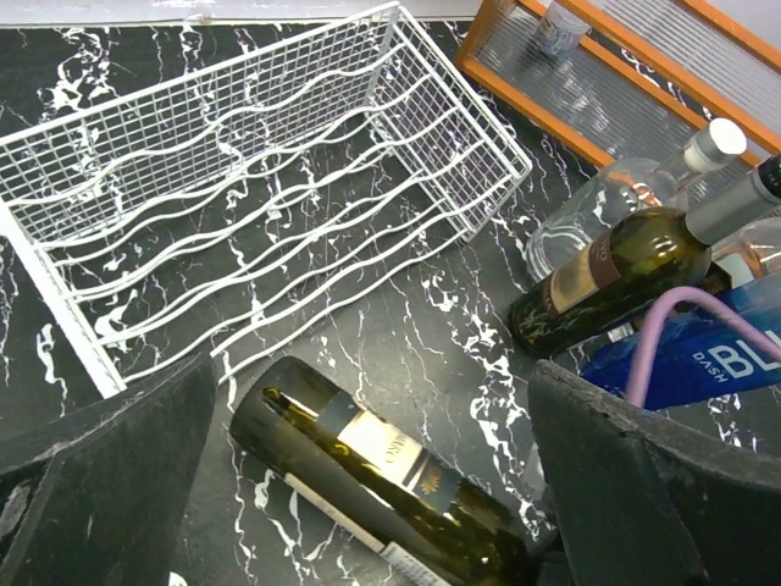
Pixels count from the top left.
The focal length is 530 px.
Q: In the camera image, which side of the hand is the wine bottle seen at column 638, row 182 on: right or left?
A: right
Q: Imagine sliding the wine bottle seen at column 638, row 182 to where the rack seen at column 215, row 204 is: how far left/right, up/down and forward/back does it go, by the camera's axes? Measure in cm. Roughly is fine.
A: 39 left; 1 down; 7 forward
